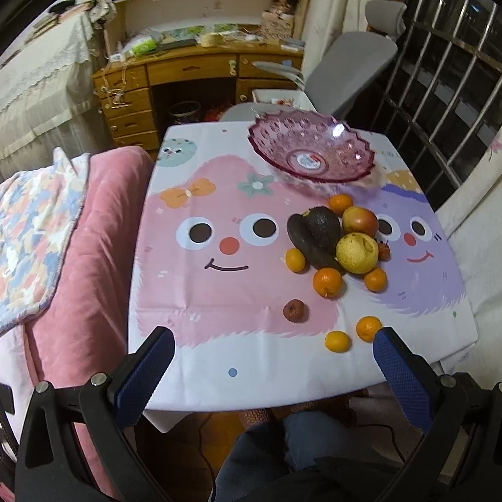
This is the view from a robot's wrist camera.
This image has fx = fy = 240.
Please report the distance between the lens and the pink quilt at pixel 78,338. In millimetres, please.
approximately 401mm
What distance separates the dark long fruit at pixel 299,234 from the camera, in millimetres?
approximately 378mm
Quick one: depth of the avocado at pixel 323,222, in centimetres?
approximately 37.6cm
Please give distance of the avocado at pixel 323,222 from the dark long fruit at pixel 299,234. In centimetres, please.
approximately 4.4cm
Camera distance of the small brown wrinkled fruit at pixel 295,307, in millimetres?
approximately 336mm
